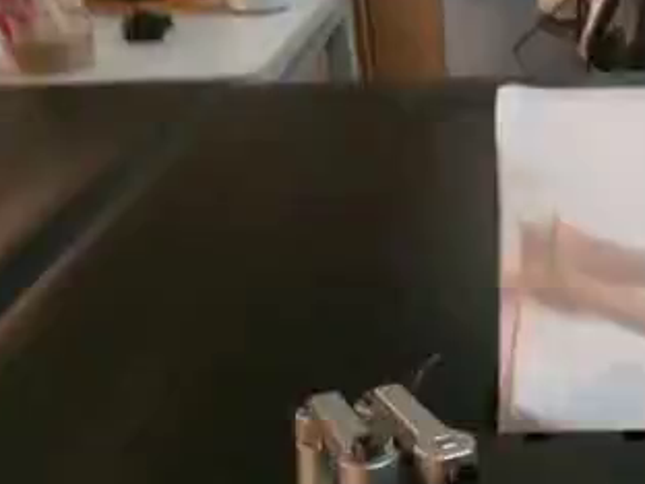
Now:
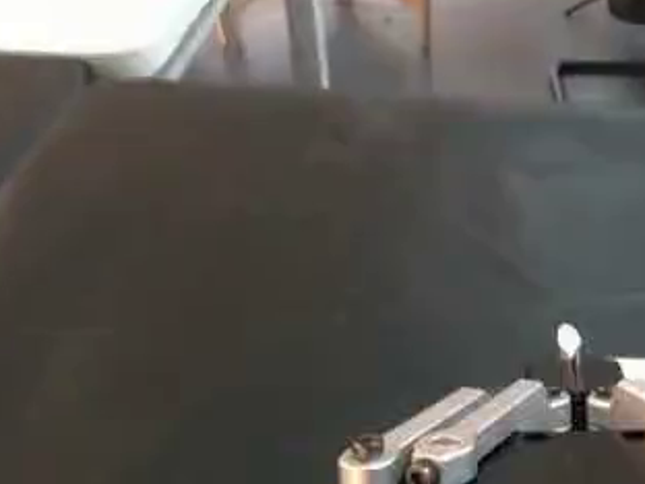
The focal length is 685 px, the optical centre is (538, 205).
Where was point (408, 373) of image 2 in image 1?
[446, 180]
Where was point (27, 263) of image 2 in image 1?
[211, 156]
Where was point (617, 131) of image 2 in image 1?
[579, 85]
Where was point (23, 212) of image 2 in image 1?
[203, 139]
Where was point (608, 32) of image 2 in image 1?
hidden
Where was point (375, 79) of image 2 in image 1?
hidden
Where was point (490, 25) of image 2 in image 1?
hidden
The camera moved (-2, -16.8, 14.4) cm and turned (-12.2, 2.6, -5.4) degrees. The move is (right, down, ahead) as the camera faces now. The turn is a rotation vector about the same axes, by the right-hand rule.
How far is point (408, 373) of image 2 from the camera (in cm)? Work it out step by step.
In image 1: (446, 180)
Lens distortion: small
Without the rotation = (446, 180) rotated by (12.2, -2.6, 5.4) degrees = (420, 19)
Disparity in y = 19 - 373 = -354 px
Pixels from centre = 19 - 205 = -186 px
Depth = (focal length · move down - pixels from centre · move ahead) / disparity = (685 · (-16.8) - (-186) · 14.4) / (-354) = (-11508 - (-2678.4)) / (-354) = -8829.6 / (-354) = 24.9 cm
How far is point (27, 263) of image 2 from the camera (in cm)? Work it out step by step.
In image 1: (211, 156)
Lens distortion: small
Without the rotation = (211, 156) rotated by (12.2, -2.6, 5.4) degrees = (170, -33)
Disparity in y = -33 - 263 = -296 px
Pixels from centre = -33 - 205 = -238 px
Depth = (focal length · move down - pixels from centre · move ahead) / disparity = (685 · (-16.8) - (-238) · 14.4) / (-296) = (-11508 - (-3427.2)) / (-296) = -8080.8 / (-296) = 27.3 cm
